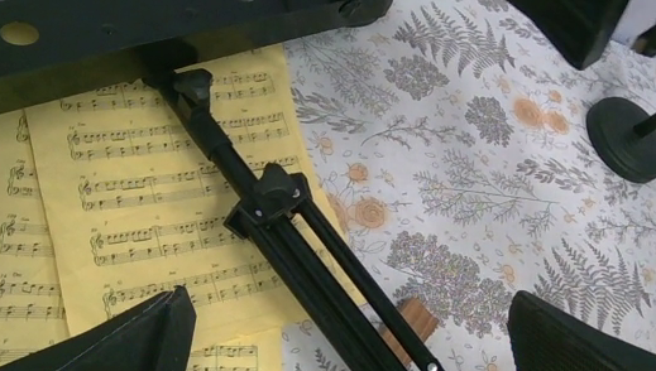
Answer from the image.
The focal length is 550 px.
Operator: Would you say pixel (609, 170) or pixel (202, 177) is farther from the camera?
Robot: pixel (609, 170)
Operator: whats closer to the camera pixel (221, 294) or pixel (492, 179)
Robot: pixel (221, 294)
Operator: Could you tell me how far apart pixel (61, 75) and pixel (549, 109) really are in inches?
Robot: 19.4
Operator: How far is pixel (221, 294) away from pixel (492, 179) in inches?
Robot: 11.5
